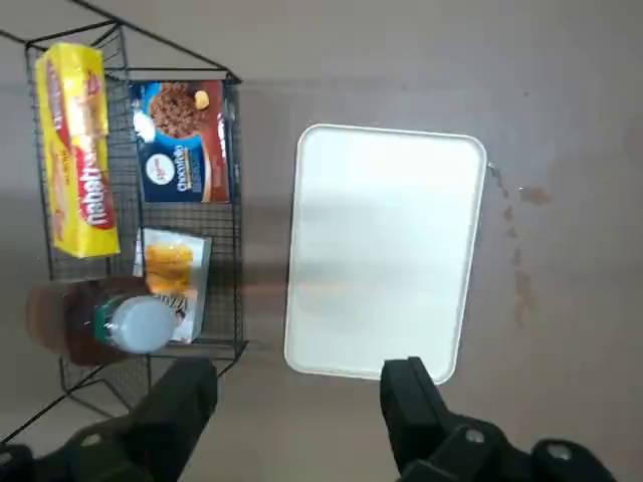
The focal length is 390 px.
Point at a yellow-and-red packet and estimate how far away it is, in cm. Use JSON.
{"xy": [77, 151], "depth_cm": 35.7}
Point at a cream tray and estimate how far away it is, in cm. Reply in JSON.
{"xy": [382, 252], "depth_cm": 58.3}
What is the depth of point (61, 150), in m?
0.378
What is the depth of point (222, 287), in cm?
60.7
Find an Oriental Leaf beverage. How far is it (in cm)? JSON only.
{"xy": [111, 320], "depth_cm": 27.8}
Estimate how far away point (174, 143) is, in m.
0.510
